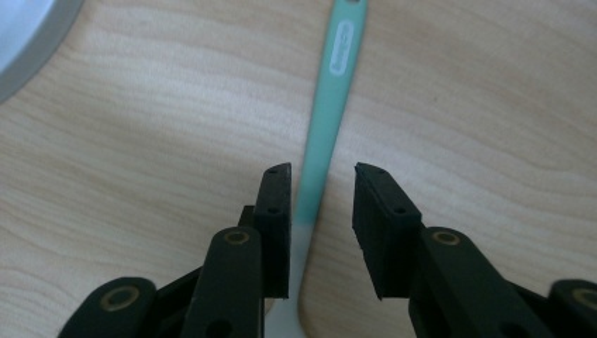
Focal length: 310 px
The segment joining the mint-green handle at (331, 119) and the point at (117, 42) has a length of 10.2 centimetres.
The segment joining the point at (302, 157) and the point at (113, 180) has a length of 8.5 centimetres.
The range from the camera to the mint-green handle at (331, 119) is 13.5 centimetres.
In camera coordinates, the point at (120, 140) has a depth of 13.6 centimetres.
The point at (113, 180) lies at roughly 13.6 centimetres from the camera.
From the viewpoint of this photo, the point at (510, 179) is 13.8 centimetres away.
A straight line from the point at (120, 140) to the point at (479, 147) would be 16.2 centimetres long.
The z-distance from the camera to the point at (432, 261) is 6.3 centimetres.
